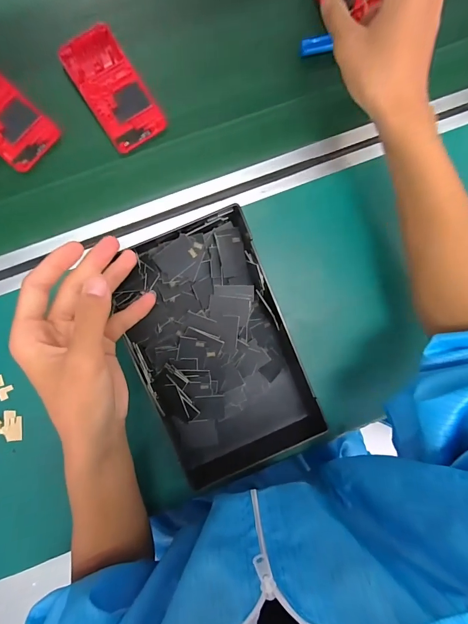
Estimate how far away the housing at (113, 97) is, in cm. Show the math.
Opposite edges: (78, 35), (147, 142)
Real span ≈ 13.7 cm
Span in pixels = √((147 − 78)² + (142 − 35)²) = 127 px
Focal length ≈ 350 px
Distance = focal length × real span / span in pixels = 350 × 13.7 / 127 = 37.8 cm
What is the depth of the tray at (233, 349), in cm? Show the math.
Opposite edges: (163, 235), (256, 466)
Real span ≈ 27.5 cm
Span in pixels = √((256 − 163)² + (466 − 235)²) = 249 px
Distance = focal length × real span / span in pixels = 350 × 27.5 / 249 = 38.7 cm
